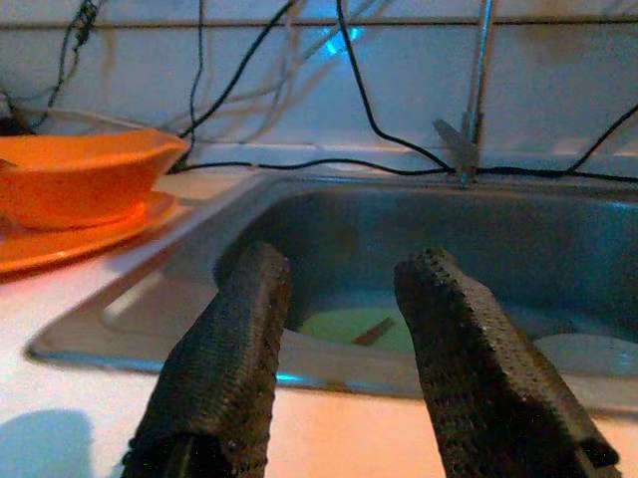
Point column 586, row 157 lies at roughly 0.554 meters from the camera.
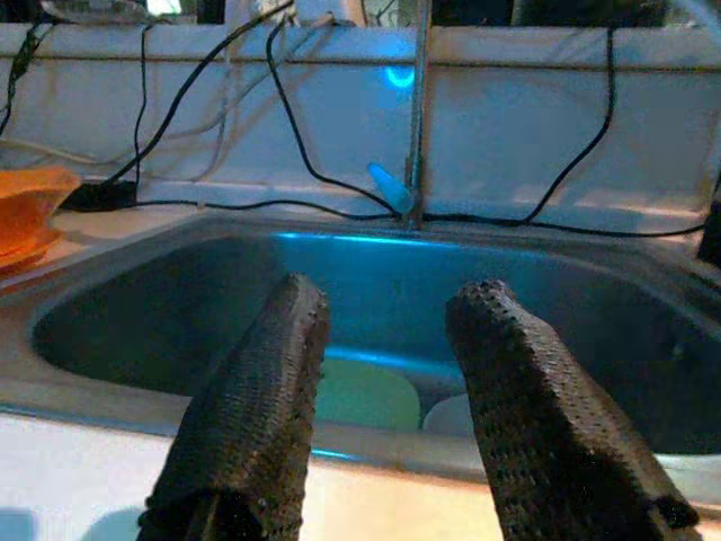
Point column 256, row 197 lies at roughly 0.643 meters from the camera.
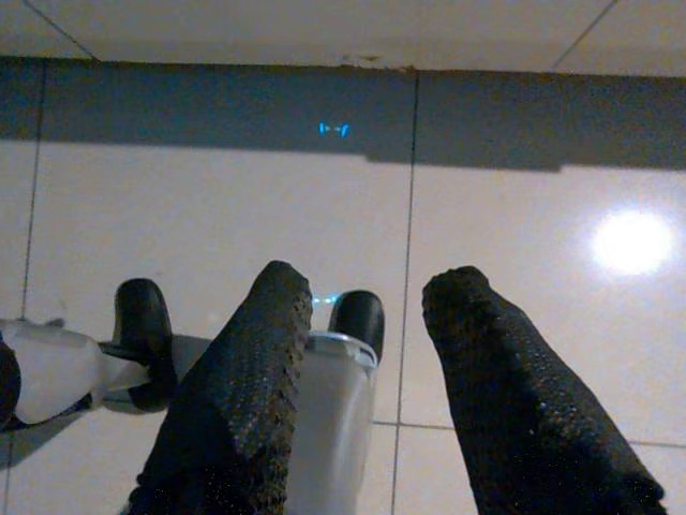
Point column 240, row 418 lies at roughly 0.058 meters from the camera.
